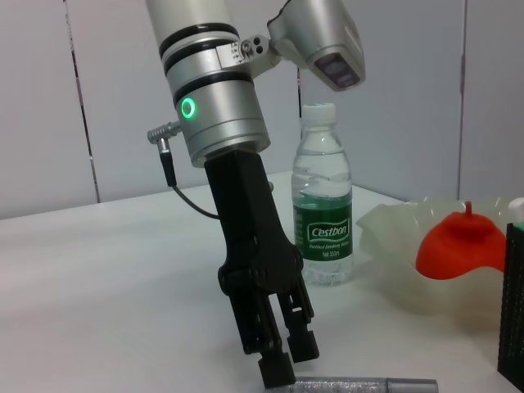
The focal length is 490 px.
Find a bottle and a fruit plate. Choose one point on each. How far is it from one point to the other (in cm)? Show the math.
Bottle: at (321, 180), depth ≈ 46.3 cm
Fruit plate: at (395, 229), depth ≈ 53.2 cm
Difference in the image plane ≈ 10.1 cm
Depth difference = 53.2 − 46.3 = 6.9 cm
Distance = √(difference in the image plane² + depth difference²) = √(10.1² + 6.9²) = 12.2 cm
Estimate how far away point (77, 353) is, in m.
0.407
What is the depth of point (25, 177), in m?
0.818
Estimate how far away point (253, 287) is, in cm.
30.3
